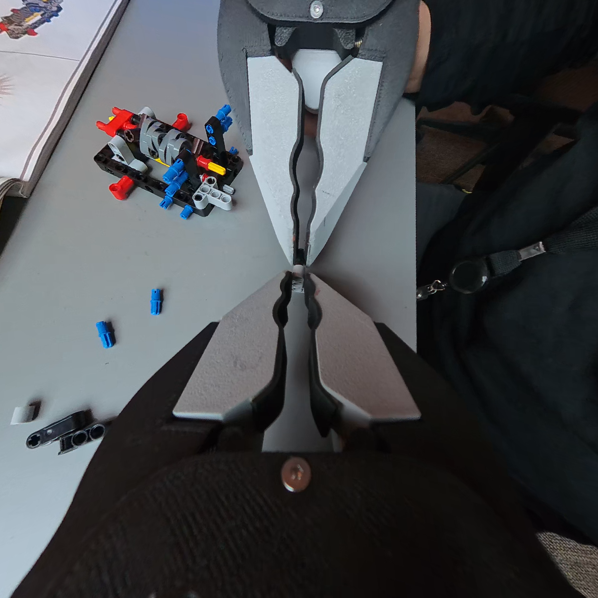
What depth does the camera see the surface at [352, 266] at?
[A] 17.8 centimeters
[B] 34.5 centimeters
A
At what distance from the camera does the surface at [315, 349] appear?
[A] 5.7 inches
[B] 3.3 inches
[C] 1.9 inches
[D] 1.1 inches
B
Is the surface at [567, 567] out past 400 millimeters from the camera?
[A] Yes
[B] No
A
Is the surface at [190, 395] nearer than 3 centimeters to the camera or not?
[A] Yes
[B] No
B
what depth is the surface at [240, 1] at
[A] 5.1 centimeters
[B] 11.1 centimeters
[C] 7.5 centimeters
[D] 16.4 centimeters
B
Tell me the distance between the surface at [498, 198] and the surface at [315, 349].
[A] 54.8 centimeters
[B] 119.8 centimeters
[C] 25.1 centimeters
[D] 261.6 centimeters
C
